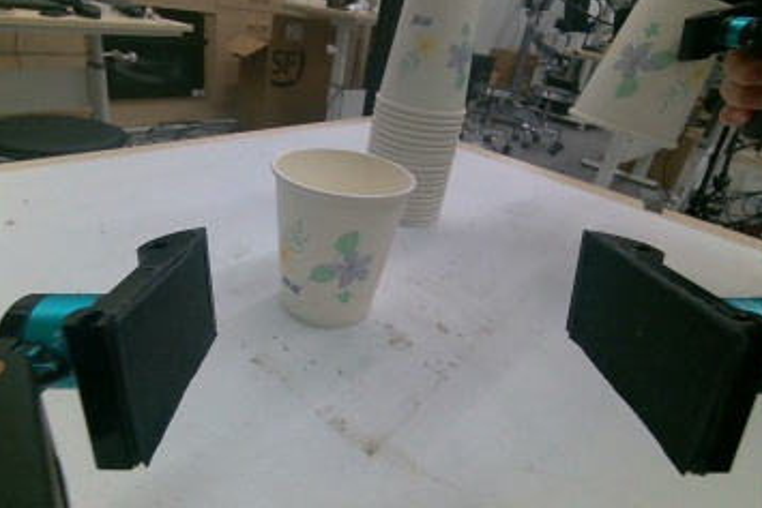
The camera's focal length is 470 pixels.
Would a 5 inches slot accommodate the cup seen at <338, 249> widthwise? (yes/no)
yes
